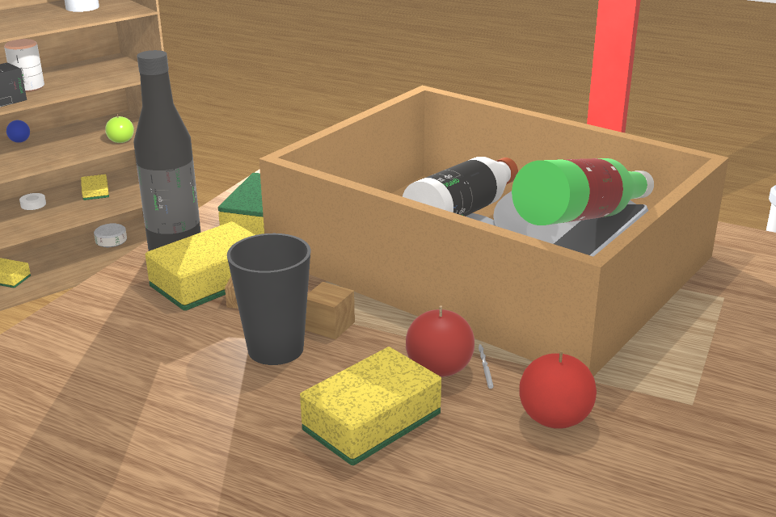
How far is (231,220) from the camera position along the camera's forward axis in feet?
3.79

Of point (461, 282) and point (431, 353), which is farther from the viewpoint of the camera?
point (461, 282)

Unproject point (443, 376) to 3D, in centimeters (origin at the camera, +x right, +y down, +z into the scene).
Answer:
(5.0, 10.8, 90.0)

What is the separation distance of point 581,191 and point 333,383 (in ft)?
0.95

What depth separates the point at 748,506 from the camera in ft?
2.49

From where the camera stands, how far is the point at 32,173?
7.689ft

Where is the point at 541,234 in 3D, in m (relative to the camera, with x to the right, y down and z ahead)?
(0.167, -0.026, 1.075)

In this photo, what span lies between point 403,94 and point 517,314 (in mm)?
417

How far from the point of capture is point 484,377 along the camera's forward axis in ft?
2.98

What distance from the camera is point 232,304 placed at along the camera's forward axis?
3.336 ft

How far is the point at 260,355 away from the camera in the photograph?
92.4cm

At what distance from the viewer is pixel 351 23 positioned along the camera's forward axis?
185.53 inches

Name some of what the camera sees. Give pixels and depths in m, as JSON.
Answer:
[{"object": "bottle", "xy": [465, 185], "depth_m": 1.042}, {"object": "cup", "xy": [272, 294], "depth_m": 0.882}]

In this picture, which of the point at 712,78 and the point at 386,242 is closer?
the point at 386,242

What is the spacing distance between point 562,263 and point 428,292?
0.16 metres

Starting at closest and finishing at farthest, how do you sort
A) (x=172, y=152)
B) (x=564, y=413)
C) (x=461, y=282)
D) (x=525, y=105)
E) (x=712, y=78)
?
(x=564, y=413) < (x=461, y=282) < (x=172, y=152) < (x=525, y=105) < (x=712, y=78)

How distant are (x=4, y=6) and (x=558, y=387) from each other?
6.743 feet

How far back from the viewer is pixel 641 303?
3.147 ft
